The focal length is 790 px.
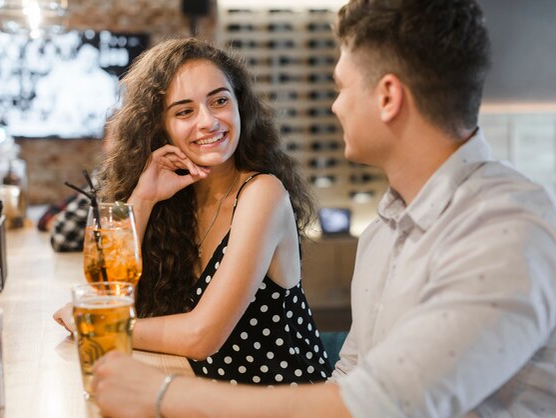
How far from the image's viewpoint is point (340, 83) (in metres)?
1.27

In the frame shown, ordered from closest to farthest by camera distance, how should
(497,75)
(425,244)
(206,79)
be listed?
1. (425,244)
2. (206,79)
3. (497,75)

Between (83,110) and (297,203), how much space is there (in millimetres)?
4546

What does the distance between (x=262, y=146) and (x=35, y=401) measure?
42.0 inches

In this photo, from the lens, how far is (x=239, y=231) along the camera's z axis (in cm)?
179

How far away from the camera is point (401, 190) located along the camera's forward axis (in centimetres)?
128

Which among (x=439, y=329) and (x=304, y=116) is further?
(x=304, y=116)

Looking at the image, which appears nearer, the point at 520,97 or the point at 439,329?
the point at 439,329

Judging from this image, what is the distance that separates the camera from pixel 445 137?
3.97 feet

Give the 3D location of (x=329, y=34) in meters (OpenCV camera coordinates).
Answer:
(0.42, -1.41, 6.41)

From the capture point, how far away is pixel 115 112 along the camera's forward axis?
7.72 feet

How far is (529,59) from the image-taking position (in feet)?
20.5

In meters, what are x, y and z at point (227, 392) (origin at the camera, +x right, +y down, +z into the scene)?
(-0.07, 0.25, 1.08)

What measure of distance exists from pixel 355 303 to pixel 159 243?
2.59 feet

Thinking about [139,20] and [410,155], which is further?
[139,20]

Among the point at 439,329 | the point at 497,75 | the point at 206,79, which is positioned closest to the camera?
the point at 439,329

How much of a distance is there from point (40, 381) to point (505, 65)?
554 centimetres

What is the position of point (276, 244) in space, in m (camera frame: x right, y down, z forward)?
(0.00, 0.08, 1.83)

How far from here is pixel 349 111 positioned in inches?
48.9

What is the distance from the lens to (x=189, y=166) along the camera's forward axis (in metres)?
2.04

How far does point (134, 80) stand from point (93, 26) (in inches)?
180

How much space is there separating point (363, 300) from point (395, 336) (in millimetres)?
370

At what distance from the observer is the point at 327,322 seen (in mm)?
5848
